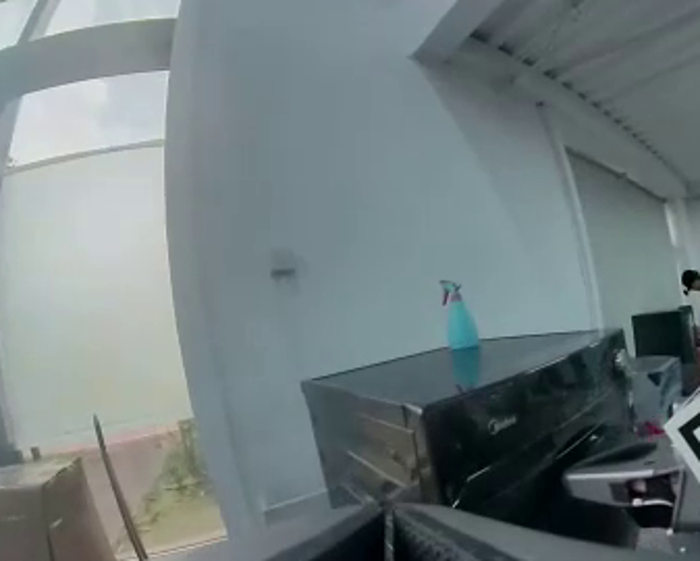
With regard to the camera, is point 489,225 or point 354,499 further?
point 489,225

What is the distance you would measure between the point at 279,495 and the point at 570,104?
3.265m

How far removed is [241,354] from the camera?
39.80 inches

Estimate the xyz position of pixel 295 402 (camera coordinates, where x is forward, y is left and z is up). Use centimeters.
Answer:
(102.6, 19.4, -41.4)

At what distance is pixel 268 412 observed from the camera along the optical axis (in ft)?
3.240

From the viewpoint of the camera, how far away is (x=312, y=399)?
0.685m

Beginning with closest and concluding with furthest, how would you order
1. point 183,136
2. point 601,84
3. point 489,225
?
point 183,136
point 489,225
point 601,84

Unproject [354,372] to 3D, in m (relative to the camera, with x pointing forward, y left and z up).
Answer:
(0.730, -0.008, -0.221)

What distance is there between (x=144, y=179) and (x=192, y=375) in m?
0.980

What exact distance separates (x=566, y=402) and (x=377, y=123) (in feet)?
4.633

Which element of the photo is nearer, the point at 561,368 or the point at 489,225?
the point at 561,368

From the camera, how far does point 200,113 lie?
3.783ft

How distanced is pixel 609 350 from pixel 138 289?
1570 millimetres

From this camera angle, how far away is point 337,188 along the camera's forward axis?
1.285 meters

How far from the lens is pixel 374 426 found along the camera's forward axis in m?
0.395

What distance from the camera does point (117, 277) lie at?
3.940 feet

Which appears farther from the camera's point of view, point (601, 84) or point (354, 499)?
point (601, 84)

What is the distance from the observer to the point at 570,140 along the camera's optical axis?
2.357 meters

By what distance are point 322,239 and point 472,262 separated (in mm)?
739

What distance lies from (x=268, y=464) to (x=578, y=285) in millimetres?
2127

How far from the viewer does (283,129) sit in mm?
1258

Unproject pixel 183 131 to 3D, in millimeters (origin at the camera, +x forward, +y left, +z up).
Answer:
(1111, 620, 571)

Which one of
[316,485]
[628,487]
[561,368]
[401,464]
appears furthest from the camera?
[316,485]
